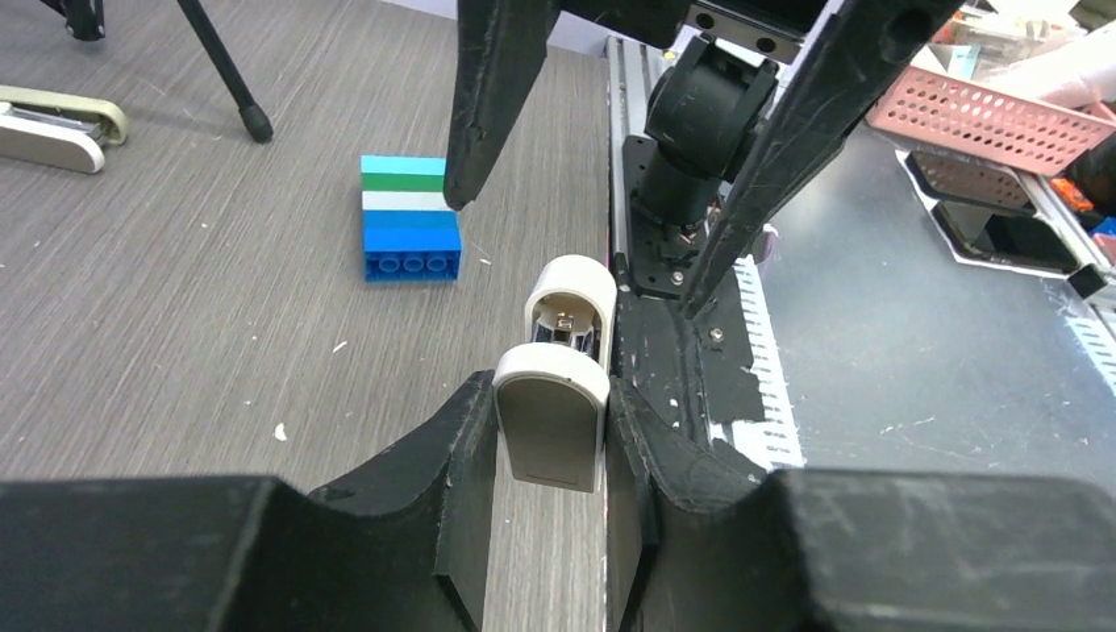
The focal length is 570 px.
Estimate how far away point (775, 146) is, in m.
0.129
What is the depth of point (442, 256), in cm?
39.3
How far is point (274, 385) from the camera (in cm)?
33.3
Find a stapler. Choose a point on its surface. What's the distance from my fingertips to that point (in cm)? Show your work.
Where the fingertips would meet: pixel (545, 387), depth ≈ 14.9 cm
Stapler: pixel (55, 125), depth ≈ 38.1 cm
Forward = object depth − fingertip depth = 38.1 − 14.9 = 23.2 cm
Right of the fingertips ≈ -33.6 cm
Down from the fingertips ≈ -14.8 cm
Straight-line distance = √(forward² + right² + down²) = √(23.2² + (-33.6)² + (-14.8)²) = 43.4 cm
